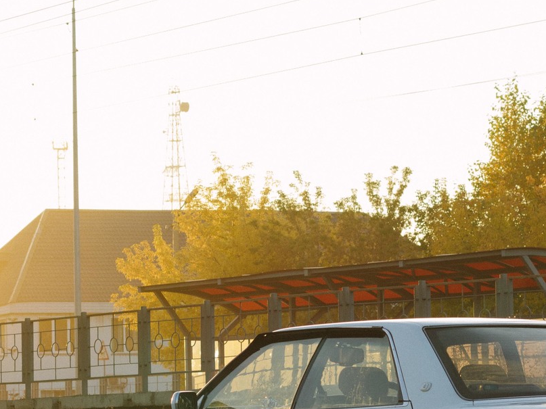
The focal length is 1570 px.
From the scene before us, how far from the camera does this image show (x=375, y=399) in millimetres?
8421

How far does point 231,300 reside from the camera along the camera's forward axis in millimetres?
27765

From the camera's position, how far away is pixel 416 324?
8562 mm

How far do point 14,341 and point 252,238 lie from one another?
28.1 meters

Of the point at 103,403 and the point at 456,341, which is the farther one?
the point at 103,403

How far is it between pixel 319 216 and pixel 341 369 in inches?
1878

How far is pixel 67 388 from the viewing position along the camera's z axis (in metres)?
26.7

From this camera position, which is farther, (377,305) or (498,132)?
(498,132)

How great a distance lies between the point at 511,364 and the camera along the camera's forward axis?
8.31 m

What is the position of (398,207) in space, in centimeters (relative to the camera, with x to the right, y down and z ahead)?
(445, 10, 5564)

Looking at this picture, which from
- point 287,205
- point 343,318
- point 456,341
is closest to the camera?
point 456,341

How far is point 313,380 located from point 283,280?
16691 millimetres

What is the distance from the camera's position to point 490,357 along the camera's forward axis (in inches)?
329

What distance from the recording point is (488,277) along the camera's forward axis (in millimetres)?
24165

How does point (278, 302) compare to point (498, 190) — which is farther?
point (498, 190)

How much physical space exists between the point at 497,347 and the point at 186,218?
4891cm

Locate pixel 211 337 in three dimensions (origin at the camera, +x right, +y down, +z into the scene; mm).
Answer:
(-976, 2103, 24793)

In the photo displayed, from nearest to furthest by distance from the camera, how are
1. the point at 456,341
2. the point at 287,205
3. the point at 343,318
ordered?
the point at 456,341, the point at 343,318, the point at 287,205

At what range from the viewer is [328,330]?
8935 mm

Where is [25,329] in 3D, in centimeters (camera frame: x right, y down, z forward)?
(-428, 216, 2697)

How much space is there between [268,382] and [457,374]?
4.66ft

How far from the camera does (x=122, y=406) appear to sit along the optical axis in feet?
77.0

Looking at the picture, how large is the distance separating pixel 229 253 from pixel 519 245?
1010cm
